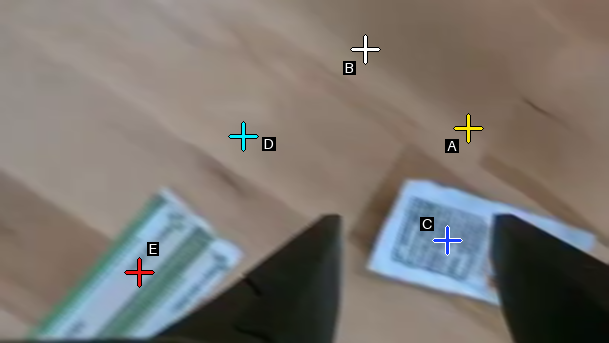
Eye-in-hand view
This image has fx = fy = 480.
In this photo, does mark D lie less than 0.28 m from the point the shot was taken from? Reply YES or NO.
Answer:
YES.
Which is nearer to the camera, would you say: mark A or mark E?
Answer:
mark A
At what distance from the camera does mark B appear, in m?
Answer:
0.145
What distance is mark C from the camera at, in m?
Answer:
0.147
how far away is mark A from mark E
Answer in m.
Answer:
0.119
